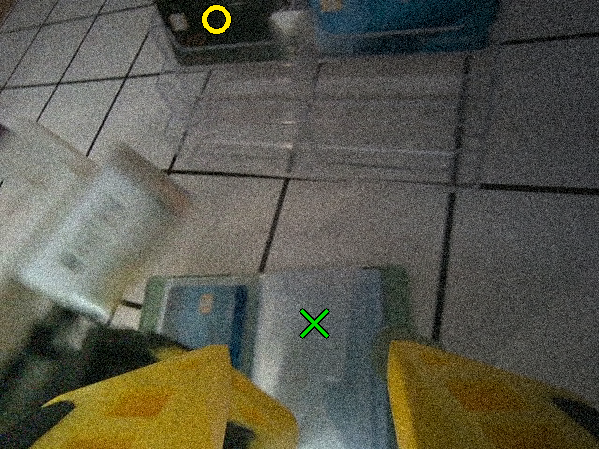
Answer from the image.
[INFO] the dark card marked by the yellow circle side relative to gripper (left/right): left
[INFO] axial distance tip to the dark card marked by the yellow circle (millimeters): 175
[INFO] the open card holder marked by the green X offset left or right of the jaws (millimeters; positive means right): 5
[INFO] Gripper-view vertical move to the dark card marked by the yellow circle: up
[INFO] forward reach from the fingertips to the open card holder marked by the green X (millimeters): 76
